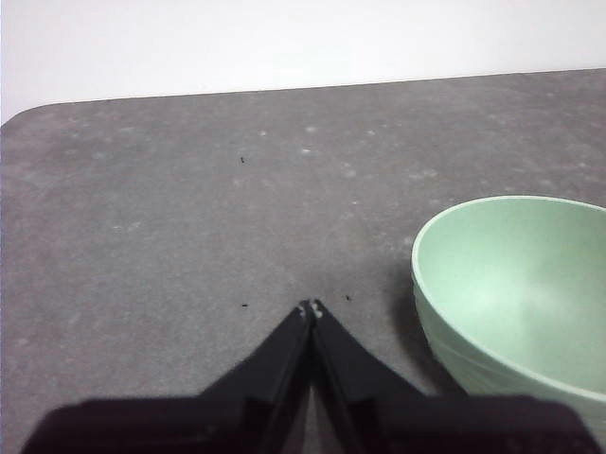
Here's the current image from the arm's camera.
The distance between the lens and pixel x=36, y=246 is 15 inches.
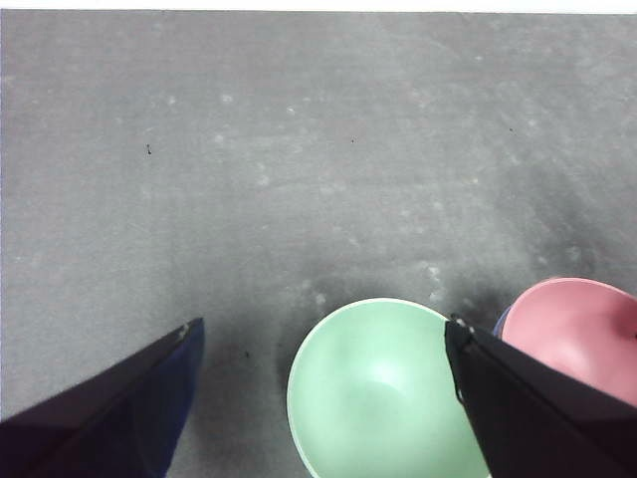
The distance between the lens and pixel x=19, y=62 is 22 inches.
